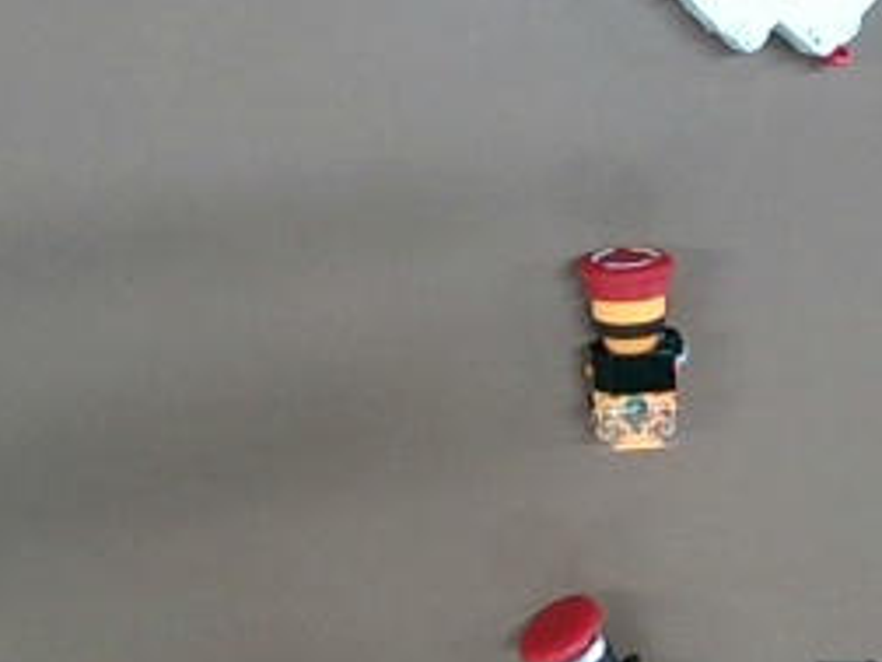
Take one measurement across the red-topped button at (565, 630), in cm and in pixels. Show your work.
Physical span ≈ 3.6 cm
Opposite edges: (527, 660), (597, 607)
Apparent span = √((597 - 527)² + (660 - 607)²) = 88 px
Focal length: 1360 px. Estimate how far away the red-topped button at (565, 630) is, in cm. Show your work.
Distance from the camera = focal length × physical span / apparent span = 1360 × 3.6 / 88 = 55.6 cm
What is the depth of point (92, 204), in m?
0.554
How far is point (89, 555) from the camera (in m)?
0.574
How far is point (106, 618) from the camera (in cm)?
57.8
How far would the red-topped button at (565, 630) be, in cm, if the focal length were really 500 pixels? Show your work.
Distance from the camera = focal length × physical span / apparent span = 500 × 3.6 / 88 = 20.5 cm
